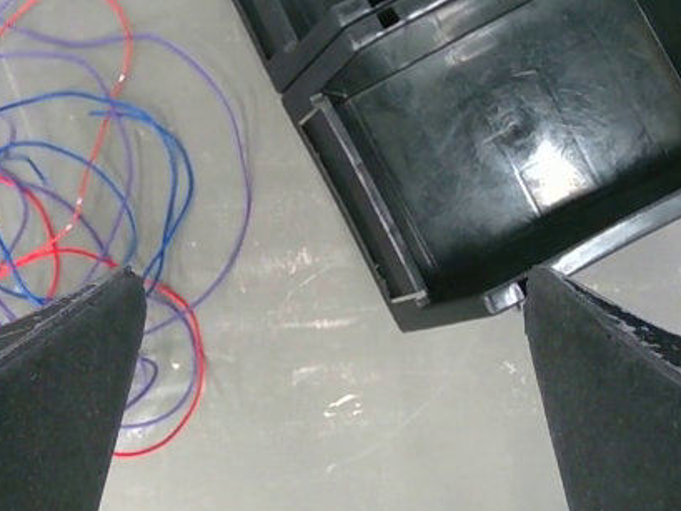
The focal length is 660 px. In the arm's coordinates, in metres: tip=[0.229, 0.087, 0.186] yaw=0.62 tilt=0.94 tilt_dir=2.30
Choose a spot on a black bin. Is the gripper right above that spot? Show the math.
Black bin: at (591, 82)
Going straight down, the gripper lands at: (380, 256)
Error right in the image ≈ 0.098 m
Error up in the image ≈ 0.082 m
Image right, in the arm's axes = (cos(yaw), sin(yaw)) = (cos(0.62), sin(0.62)) = (0.814, 0.581)
Image up, in the arm's axes = (-sin(yaw), cos(yaw)) = (-0.581, 0.814)
Move = error right * image right + error up * image up = 0.098 * (0.814, 0.581) + 0.082 * (-0.581, 0.814) = (0.032, 0.124) m
Goal = tip + move = (0.229, 0.087) + (0.032, 0.124) = (0.261, 0.211) m
Length of the move = sqrt(0.032^2 + 0.124^2) = 0.128 m
Lined up (within 0.02 m)? 0.128 >= 0.02, so no
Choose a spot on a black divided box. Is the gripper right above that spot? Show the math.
Black divided box: at (533, 54)
Going straight down, the gripper lands at: (380, 256)
Error right in the image ≈ 0.071 m
Error up in the image ≈ 0.096 m
Image right, in the arm's axes = (cos(yaw), sin(yaw)) = (cos(0.62), sin(0.62)) = (0.814, 0.581)
Image up, in the arm's axes = (-sin(yaw), cos(yaw)) = (-0.581, 0.814)
Move = error right * image right + error up * image up = 0.071 * (0.814, 0.581) + 0.096 * (-0.581, 0.814) = (0.002, 0.119) m
Goal = tip + move = (0.229, 0.087) + (0.002, 0.119) = (0.231, 0.206) m
Length of the move = sqrt(0.002^2 + 0.119^2) = 0.119 m
Lined up (within 0.02 m)? 0.119 >= 0.02, so no
